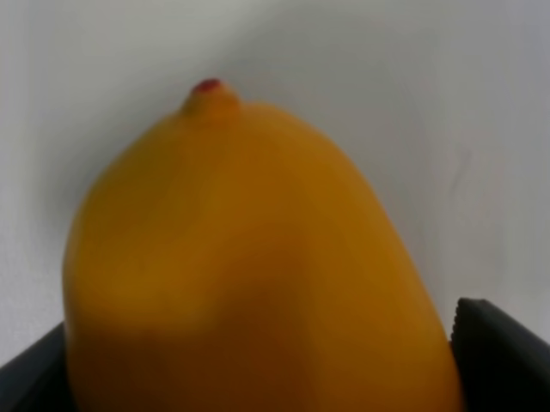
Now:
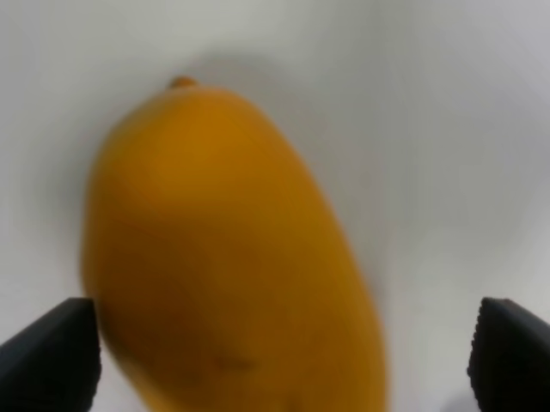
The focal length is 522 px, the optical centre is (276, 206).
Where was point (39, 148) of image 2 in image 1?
[118, 81]
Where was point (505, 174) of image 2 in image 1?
out of view
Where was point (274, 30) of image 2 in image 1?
out of view
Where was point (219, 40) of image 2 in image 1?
out of view
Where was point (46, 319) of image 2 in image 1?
on the gripper
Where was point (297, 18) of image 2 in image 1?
out of view
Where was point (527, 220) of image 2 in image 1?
out of view
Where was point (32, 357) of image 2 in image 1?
on the gripper
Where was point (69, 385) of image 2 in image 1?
on the gripper
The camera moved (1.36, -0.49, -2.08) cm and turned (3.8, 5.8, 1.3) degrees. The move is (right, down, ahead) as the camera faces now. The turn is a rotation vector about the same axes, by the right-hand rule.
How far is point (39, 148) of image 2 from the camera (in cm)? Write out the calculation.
In image 1: (118, 81)
Lens distortion: small
With the camera's turn undone = (118, 81) rotated by (-3.8, -5.8, -1.3) degrees = (58, 117)
Shift in y = 117 - 148 = -31 px
Pixels from centre = 117 - 206 = -89 px
Depth = (focal length * move down - pixels from centre * move ahead) / shift = (522 * (-0.49) - (-89) * (-2.08)) / (-31) = (-255.78 - 185.12) / (-31) = -440.9 / (-31) = 14.2 cm
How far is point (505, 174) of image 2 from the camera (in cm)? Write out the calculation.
In image 1: out of view, so can't triangulate
Estimated depth: about 17.3 cm
